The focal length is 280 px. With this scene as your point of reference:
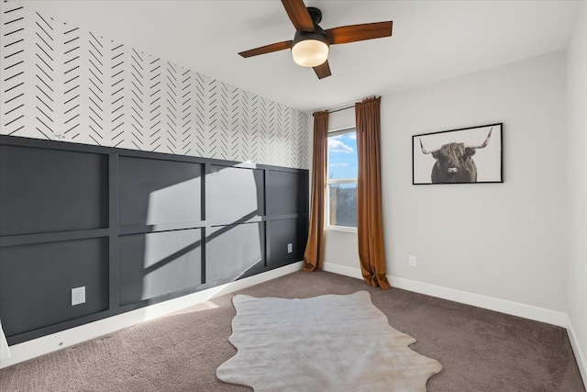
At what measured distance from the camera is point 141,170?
8.48 feet

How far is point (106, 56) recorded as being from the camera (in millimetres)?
2355

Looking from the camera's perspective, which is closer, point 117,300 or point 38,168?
point 38,168

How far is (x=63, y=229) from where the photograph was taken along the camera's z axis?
215 cm

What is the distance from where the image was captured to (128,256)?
249 cm

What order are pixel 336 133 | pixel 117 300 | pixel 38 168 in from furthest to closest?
1. pixel 336 133
2. pixel 117 300
3. pixel 38 168

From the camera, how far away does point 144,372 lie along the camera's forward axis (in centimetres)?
184

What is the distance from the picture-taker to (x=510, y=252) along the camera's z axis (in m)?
2.71

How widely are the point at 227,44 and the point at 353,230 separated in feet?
8.97

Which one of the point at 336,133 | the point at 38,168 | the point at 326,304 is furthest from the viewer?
the point at 336,133

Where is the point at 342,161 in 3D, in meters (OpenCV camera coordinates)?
(0.72, -0.51, 4.09)

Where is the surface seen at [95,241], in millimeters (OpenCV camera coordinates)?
(-1631, 378, 2309)

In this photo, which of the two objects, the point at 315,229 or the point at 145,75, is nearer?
the point at 145,75

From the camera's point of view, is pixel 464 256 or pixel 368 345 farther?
pixel 464 256

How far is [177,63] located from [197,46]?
1.53 feet

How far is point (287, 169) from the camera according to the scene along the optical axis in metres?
4.10

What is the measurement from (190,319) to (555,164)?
3.59 metres

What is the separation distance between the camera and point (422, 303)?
117 inches

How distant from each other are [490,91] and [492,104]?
0.13m

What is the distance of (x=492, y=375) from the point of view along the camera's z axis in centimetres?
180

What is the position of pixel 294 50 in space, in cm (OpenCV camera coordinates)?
(1, -102, 196)

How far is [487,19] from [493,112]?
1.04 meters

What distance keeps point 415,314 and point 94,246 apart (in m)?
2.94
